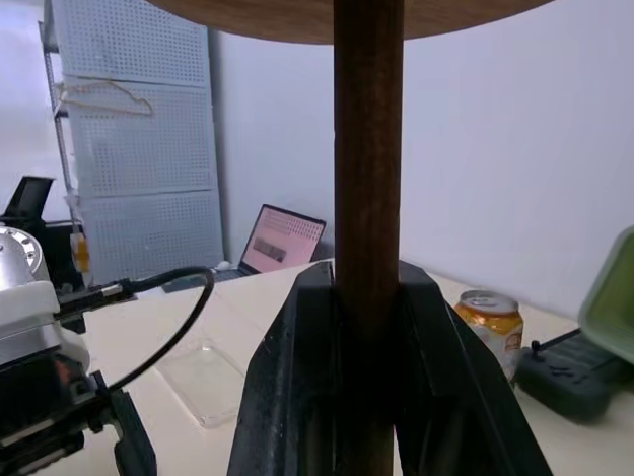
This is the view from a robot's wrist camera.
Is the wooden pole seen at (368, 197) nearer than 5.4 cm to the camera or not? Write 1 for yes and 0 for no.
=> 0
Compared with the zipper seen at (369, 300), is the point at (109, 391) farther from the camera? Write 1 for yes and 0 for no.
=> No zipper in this image
